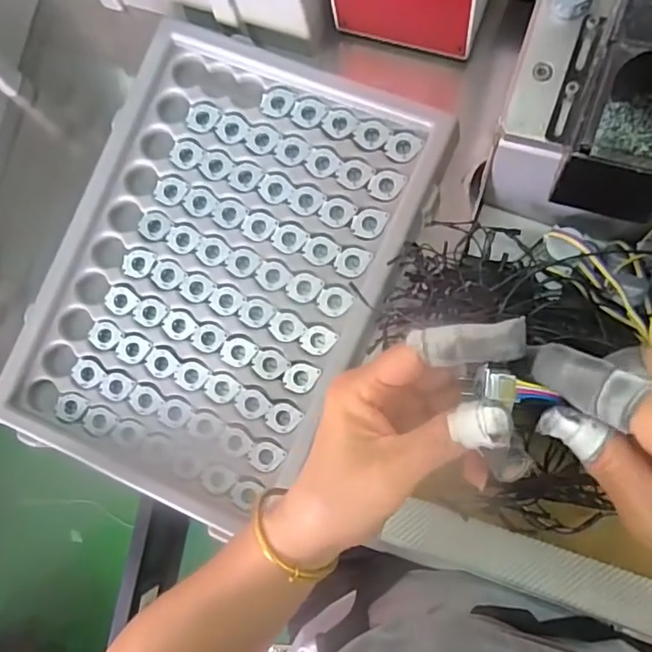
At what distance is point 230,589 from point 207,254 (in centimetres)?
30.3

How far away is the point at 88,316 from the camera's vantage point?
51.4 centimetres

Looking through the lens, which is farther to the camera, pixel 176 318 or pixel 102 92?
pixel 102 92

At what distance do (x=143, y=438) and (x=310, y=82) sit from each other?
347 mm

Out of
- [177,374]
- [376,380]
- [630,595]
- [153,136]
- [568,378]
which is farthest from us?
[153,136]

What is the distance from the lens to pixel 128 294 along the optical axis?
0.506m

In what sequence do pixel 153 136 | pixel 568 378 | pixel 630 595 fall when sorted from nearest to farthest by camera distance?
pixel 568 378, pixel 630 595, pixel 153 136

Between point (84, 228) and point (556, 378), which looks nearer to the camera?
point (556, 378)

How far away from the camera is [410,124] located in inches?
19.47

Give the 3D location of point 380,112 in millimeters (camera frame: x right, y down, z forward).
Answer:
(47, -180, 503)

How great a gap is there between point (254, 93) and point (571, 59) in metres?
0.288

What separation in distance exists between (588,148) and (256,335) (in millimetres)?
295

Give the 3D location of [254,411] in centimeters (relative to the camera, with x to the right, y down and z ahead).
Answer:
(-6.1, 7.4, 46.7)

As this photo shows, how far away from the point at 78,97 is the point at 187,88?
20.8cm

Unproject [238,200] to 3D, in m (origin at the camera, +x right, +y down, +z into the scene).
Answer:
(-0.077, -0.108, 0.510)

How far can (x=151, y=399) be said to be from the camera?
0.485 metres

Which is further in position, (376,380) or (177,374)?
(177,374)

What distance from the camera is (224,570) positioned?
0.292 meters

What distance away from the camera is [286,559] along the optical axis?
0.844 feet

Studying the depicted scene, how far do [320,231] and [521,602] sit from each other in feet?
1.114

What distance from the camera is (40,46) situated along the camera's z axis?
2.018 feet

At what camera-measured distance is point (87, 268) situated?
519mm

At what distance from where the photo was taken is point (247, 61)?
53.5 cm
